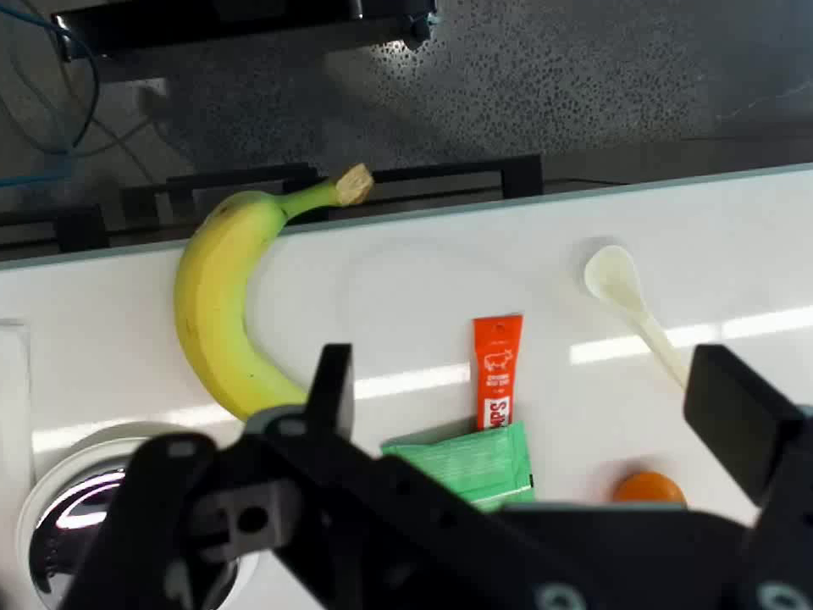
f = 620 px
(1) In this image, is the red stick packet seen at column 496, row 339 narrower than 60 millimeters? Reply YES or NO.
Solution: YES.
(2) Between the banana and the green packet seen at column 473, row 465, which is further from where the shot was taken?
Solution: The green packet.
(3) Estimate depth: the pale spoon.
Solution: ~434 millimeters.
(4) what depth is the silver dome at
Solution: ~386 millimeters.
